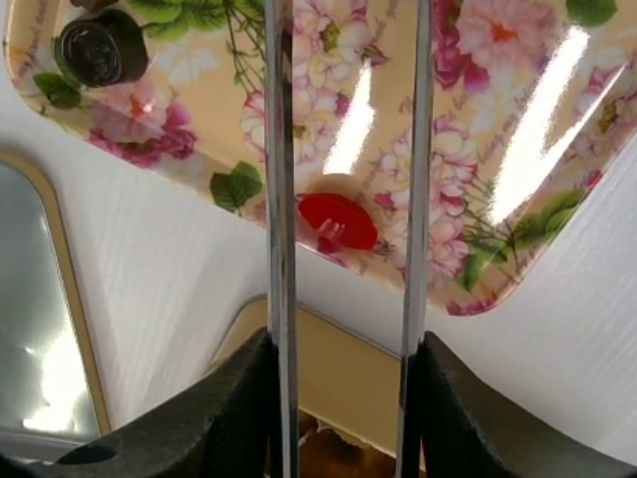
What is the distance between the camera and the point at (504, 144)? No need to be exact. 22 centimetres
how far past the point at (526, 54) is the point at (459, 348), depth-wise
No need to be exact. 6 centimetres
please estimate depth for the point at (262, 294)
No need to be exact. 28 centimetres
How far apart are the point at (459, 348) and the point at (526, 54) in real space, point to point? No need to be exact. 13 centimetres
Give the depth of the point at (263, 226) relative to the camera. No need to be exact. 25 centimetres
